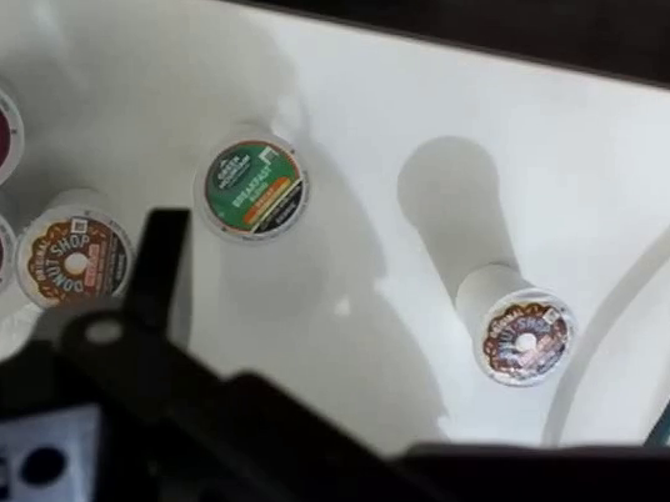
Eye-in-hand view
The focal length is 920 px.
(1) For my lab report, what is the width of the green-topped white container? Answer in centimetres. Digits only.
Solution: 4.8
